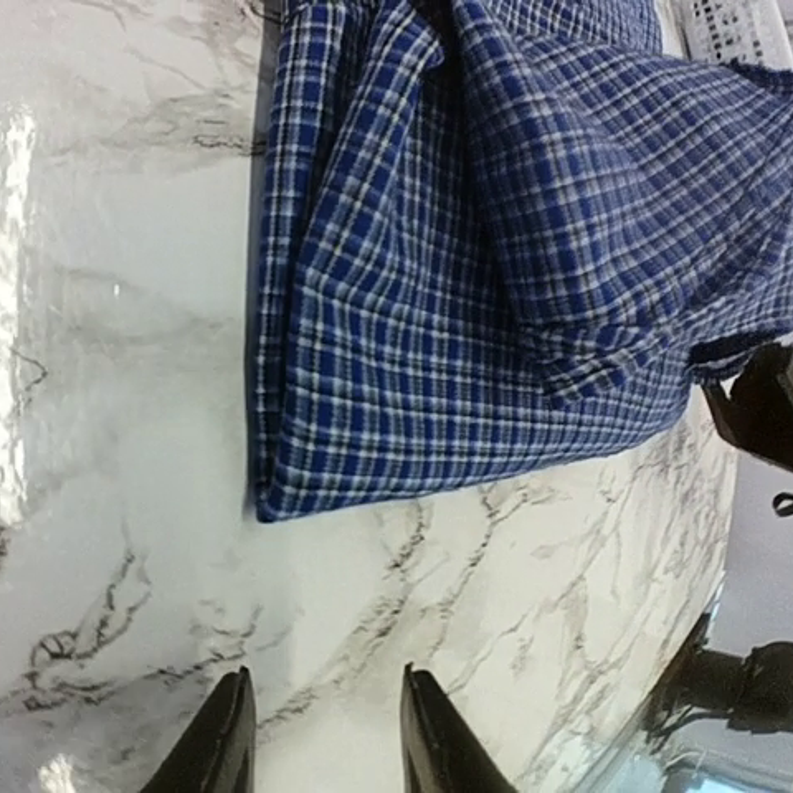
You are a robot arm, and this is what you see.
Prompt: Relative to the gripper's current aim, how far over and up or down is the navy checked shirt at <537, 223>? (Unit: m)
Response: 0.041 m to the right, then 0.078 m up.

Prompt: What's the forward offset of the navy checked shirt at <537, 223> from the fingertips along the tool axis? (Unit: m)
Response: About 0.044 m.

